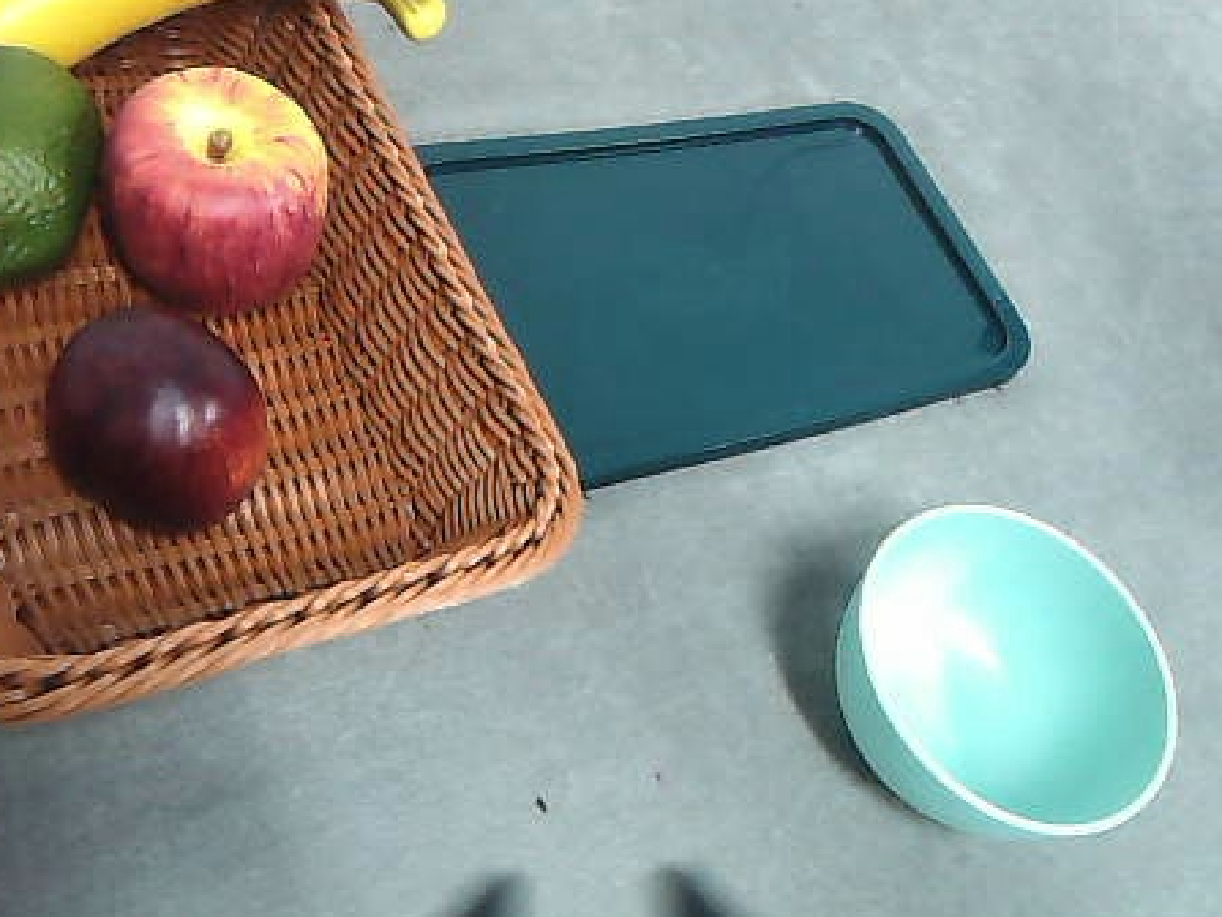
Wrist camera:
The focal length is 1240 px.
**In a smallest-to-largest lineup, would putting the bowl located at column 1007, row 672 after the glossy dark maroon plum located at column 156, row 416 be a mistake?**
no

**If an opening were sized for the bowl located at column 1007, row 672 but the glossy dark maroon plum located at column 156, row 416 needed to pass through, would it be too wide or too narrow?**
too wide

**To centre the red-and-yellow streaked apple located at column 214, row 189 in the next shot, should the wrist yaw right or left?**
left

